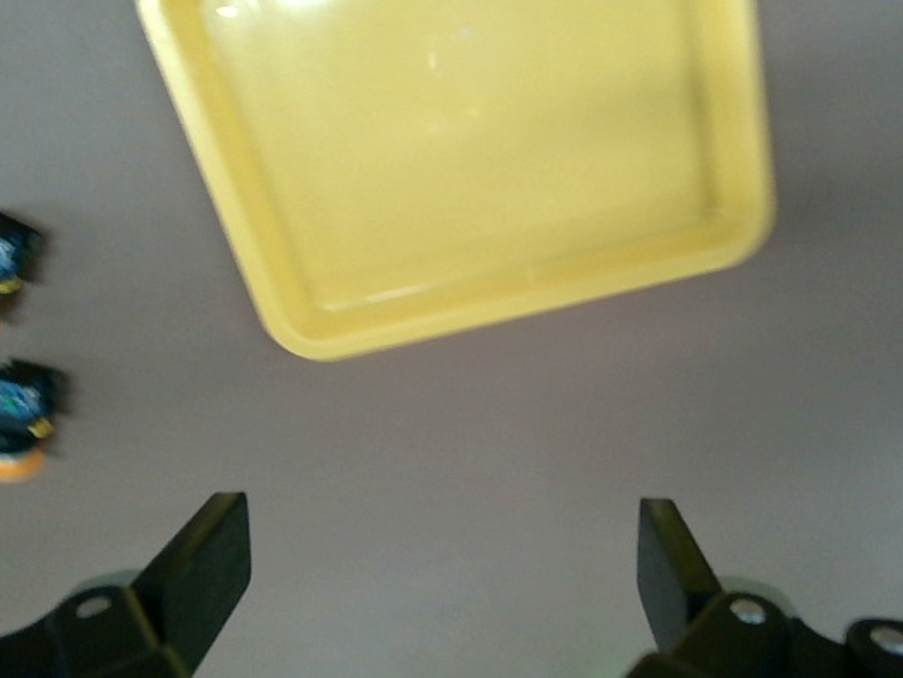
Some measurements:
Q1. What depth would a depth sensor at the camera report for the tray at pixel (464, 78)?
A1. Approximately 41.3 cm

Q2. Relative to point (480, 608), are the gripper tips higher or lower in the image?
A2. Higher

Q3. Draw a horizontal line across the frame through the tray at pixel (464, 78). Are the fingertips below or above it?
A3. Below

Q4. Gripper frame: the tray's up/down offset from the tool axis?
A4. 14.8 cm up

